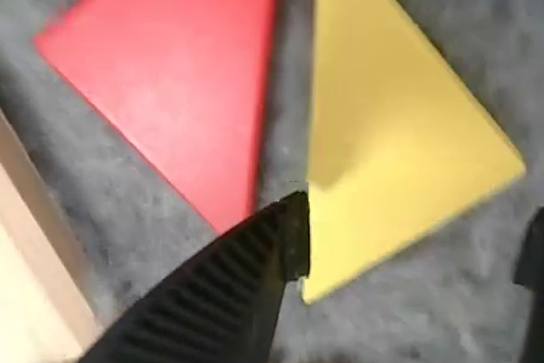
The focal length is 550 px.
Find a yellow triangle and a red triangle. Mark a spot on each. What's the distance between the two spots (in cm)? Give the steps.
Yellow triangle: pixel (392, 118), depth ≈ 13.1 cm
Red triangle: pixel (181, 64), depth ≈ 12.5 cm
Offset in the image plane ≈ 5.0 cm
Depth offset = 13.1 − 12.5 = 0.6 cm
Straight-line distance = √(offset in the image plane² + depth offset²) = √(5.0² + 0.6²) = 5.0 cm
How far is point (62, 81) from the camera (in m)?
0.14
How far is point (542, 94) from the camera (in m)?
0.13
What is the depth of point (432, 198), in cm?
13.9
